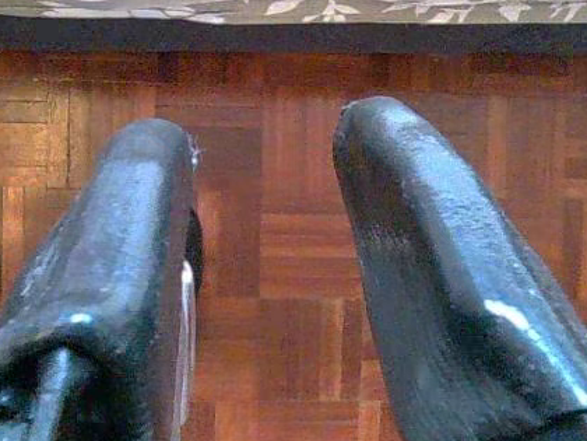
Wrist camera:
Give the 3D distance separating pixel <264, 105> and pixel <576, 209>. 16.8 inches.
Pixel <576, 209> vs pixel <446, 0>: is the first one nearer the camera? No.
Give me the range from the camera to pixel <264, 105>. 26.8 inches.
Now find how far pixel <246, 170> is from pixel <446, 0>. 12.4 inches.
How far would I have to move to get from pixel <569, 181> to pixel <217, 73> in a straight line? 18.5 inches.
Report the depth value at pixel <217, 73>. 26.4 inches.
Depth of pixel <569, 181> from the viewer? 29.3 inches.
